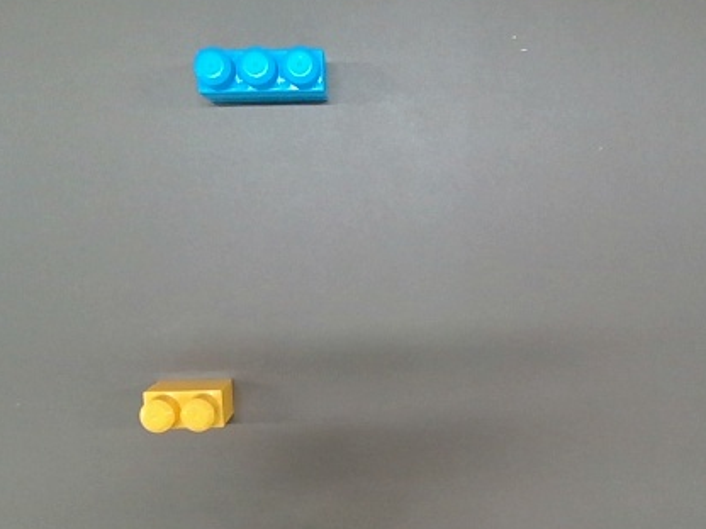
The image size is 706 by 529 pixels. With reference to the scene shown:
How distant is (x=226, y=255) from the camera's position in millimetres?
557

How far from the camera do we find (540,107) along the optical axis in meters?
0.537

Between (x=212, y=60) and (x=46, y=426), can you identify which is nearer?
(x=212, y=60)

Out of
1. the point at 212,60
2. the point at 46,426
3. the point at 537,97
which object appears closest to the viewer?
the point at 212,60

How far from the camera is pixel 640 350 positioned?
0.550m

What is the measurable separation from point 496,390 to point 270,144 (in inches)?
11.05

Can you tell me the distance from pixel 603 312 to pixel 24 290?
0.488 m

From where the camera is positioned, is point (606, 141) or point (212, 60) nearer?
point (212, 60)

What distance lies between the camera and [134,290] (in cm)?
56.2

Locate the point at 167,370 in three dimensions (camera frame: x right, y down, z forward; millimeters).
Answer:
(-157, 91, 567)

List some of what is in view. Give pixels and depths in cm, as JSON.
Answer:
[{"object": "blue three-stud brick", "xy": [260, 75], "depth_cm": 49.7}, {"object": "yellow block", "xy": [189, 406], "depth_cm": 51.0}]

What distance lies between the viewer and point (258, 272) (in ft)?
1.829

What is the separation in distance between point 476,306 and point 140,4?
14.25 inches

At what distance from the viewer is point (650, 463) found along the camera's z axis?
1.828ft

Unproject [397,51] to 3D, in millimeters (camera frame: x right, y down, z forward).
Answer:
(37, -170, 538)

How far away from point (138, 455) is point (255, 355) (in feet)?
0.447

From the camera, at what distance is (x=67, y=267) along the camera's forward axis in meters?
0.562

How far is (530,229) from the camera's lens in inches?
21.48
